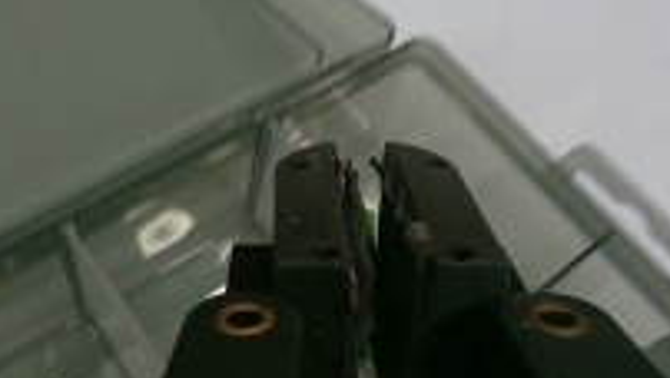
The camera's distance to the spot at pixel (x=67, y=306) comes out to 6 inches.
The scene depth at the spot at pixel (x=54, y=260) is 6 inches.
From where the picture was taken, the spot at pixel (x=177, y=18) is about 8 inches away.
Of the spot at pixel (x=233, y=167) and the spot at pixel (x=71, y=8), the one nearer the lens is the spot at pixel (x=233, y=167).
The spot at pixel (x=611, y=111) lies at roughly 9 inches from the camera.
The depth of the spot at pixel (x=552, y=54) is 10 inches.
